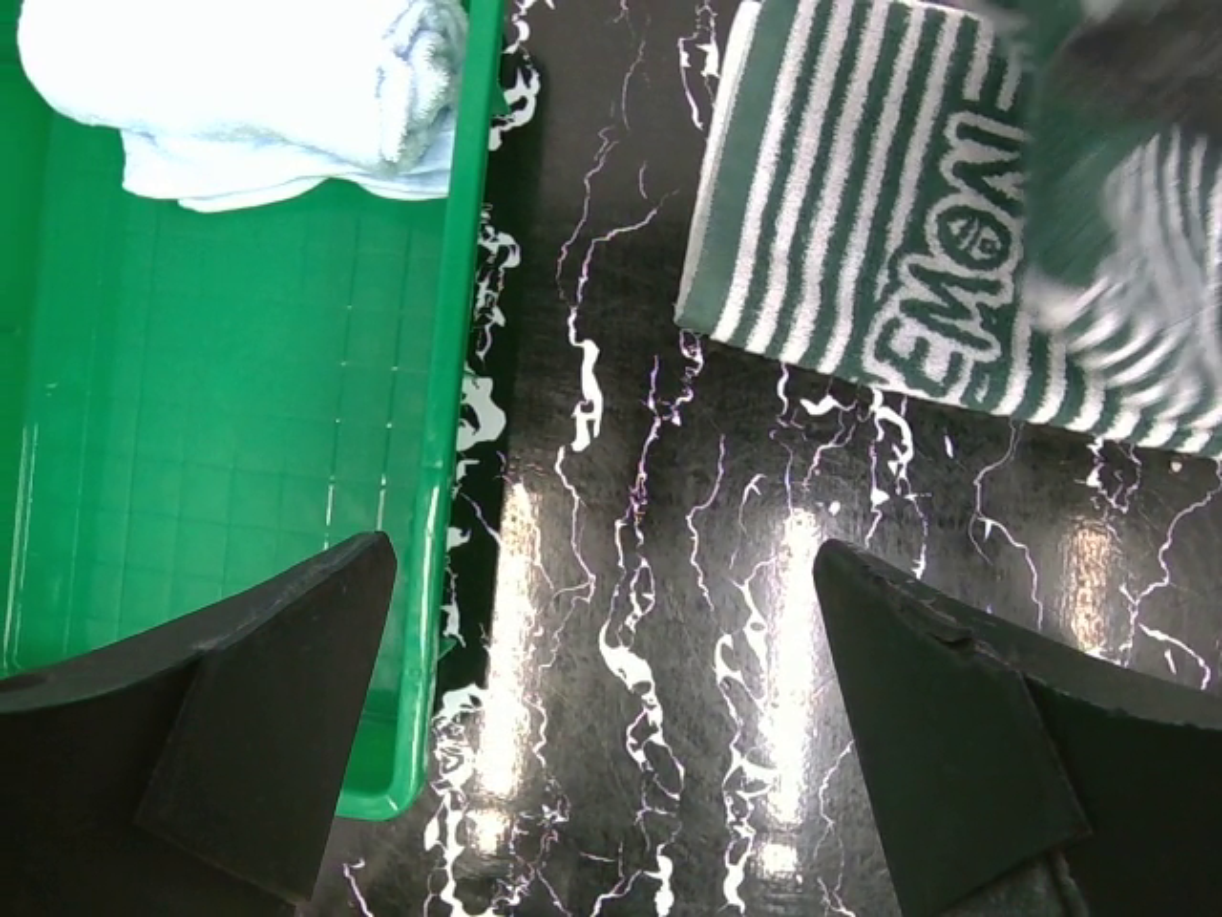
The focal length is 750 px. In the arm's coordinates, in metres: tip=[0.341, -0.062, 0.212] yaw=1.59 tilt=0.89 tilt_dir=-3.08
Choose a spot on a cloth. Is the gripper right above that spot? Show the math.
Cloth: pixel (243, 104)
Spot straight below the gripper: (631, 515)
Offset right in the picture ≈ -0.159 m
Offset up in the picture ≈ 0.168 m
Picture right, in the arm's axes = (cos(yaw), sin(yaw)) = (cos(1.59), sin(1.59)) = (-0.019, 1.000)
Picture up, in the arm's axes = (-sin(yaw), cos(yaw)) = (-1.000, -0.019)
Move = offset right * picture right + offset up * picture up = -0.159 * (-0.019, 1.000) + 0.168 * (-1.000, -0.019) = (-0.165, -0.162) m
New position = tip + move = (0.341, -0.062) + (-0.165, -0.162) = (0.176, -0.224) m
Distance to move = sqrt((-0.165)^2 + (-0.162)^2) = 0.231 m
Lined up (within 0.02 m)? 0.231 >= 0.02, so no
